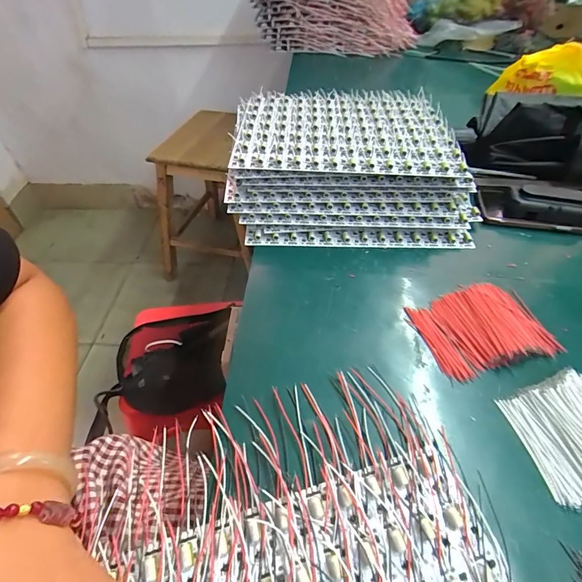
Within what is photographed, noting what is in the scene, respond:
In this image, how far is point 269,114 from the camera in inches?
21.54

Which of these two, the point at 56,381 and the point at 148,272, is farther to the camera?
the point at 148,272

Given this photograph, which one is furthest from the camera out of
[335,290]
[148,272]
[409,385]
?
[148,272]

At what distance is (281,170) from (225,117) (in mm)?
880

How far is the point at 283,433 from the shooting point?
0.981ft

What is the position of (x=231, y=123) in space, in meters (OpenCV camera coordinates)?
(-0.192, -0.537, 1.183)

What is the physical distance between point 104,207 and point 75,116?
0.379m

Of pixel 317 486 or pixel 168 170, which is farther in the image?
pixel 168 170

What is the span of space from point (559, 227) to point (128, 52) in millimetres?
1483

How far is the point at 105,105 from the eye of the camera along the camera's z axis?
4.959ft

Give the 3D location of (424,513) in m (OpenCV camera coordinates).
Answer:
(0.095, 0.158, 0.262)

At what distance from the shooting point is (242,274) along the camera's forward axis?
4.627 ft

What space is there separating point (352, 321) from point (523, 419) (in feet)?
0.556

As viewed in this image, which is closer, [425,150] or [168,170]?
[425,150]

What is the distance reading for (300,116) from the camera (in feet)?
1.808

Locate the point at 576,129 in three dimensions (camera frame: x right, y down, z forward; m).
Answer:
(0.398, -0.225, 0.514)

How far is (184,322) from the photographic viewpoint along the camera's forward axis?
71.3 cm

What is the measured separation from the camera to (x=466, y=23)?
89.7cm

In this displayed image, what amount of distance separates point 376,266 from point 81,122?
1.635m

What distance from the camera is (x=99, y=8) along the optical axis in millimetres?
1228

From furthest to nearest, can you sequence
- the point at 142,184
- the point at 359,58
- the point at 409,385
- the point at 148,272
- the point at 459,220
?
the point at 142,184 > the point at 148,272 > the point at 359,58 > the point at 459,220 > the point at 409,385

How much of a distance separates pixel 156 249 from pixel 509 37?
4.134 ft

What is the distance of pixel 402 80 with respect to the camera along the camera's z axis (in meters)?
0.971
